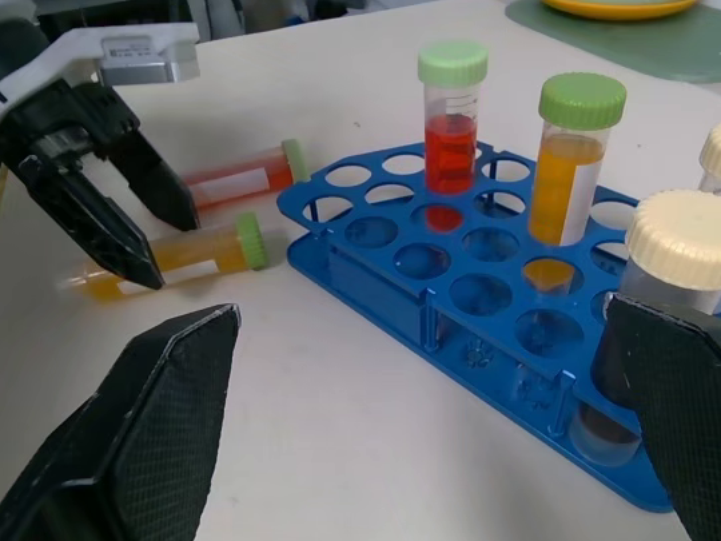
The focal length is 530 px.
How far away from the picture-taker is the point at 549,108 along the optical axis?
0.22 meters

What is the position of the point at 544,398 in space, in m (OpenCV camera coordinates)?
(0.080, 0.056, 0.224)

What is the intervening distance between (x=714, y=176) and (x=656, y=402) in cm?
14.4

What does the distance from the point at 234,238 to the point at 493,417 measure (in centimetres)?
17.6

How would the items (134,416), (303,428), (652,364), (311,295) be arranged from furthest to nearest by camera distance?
(311,295)
(303,428)
(652,364)
(134,416)

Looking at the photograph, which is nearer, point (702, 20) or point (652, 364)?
point (652, 364)

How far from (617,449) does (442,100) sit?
0.18 metres

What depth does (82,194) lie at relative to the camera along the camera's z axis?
9.91 inches

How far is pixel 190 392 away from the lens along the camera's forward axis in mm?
76

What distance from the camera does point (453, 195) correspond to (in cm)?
29.6

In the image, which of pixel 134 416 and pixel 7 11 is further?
pixel 7 11

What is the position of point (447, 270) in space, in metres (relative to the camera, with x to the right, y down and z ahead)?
(0.041, 0.000, 0.248)

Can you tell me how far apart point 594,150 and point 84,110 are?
0.24 metres

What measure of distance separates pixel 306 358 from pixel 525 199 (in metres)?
0.15

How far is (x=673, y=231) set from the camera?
0.478ft

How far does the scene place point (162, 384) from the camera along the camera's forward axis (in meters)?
0.07

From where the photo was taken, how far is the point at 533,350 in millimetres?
213

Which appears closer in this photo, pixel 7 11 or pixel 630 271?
pixel 630 271

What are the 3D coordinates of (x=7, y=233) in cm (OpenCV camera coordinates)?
(-25.2, -2.7, 37.7)

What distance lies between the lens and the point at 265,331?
28.3 cm

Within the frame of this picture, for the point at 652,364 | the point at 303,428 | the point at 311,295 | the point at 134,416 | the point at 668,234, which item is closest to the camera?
the point at 134,416

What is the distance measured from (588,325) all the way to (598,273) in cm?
3.6

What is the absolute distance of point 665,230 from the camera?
14.6cm
